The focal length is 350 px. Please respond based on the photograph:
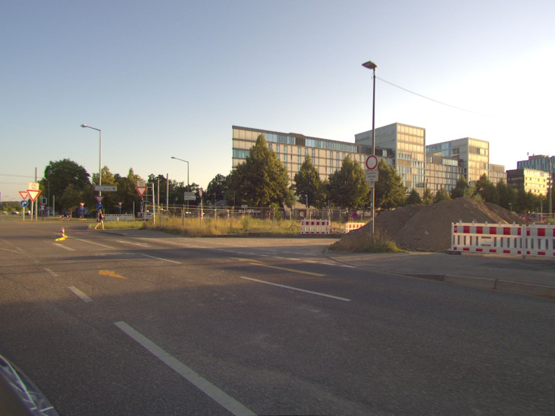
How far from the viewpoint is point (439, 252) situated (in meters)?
12.7

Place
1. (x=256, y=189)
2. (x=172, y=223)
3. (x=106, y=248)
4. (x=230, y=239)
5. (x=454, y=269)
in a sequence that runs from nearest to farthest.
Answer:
(x=454, y=269) < (x=106, y=248) < (x=230, y=239) < (x=172, y=223) < (x=256, y=189)

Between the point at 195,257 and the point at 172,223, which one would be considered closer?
the point at 195,257

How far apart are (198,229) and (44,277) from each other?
600 inches

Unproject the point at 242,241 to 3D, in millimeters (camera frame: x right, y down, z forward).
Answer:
(-2052, 1936, 20719)

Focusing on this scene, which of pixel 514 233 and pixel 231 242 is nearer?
pixel 514 233

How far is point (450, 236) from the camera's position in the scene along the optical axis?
561 inches

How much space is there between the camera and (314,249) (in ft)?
50.6

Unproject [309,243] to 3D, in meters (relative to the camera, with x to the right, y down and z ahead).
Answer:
(1.91, 2.01, 20.16)

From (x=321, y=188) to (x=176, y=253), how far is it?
5506 centimetres

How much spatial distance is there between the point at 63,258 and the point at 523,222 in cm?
2016

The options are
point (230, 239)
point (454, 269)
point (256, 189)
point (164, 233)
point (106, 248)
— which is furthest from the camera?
point (256, 189)

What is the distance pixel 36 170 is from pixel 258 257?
66.2m

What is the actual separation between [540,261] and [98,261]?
13.0m

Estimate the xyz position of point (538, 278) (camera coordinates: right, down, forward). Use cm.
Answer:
(523, 137, 673)

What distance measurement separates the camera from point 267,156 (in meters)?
59.5

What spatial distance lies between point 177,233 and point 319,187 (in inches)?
1708

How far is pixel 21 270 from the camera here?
29.3 ft

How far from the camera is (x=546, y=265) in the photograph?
8.53m

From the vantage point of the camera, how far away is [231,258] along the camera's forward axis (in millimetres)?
11424

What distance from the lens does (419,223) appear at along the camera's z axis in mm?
15590

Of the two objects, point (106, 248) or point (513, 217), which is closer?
point (106, 248)

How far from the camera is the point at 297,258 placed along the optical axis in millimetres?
11707
